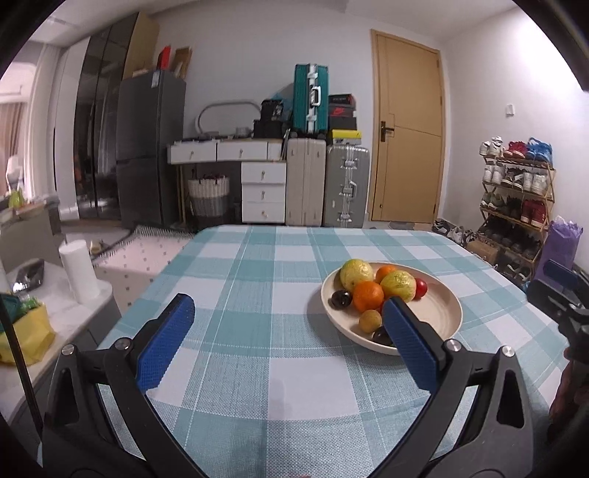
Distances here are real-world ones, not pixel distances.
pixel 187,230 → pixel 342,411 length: 181.6 cm
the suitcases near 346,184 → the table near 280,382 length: 161.2 cm
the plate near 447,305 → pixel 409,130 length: 229.5 cm
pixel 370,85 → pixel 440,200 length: 146.5 cm
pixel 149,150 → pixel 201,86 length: 83.6 cm
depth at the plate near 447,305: 24.6 cm
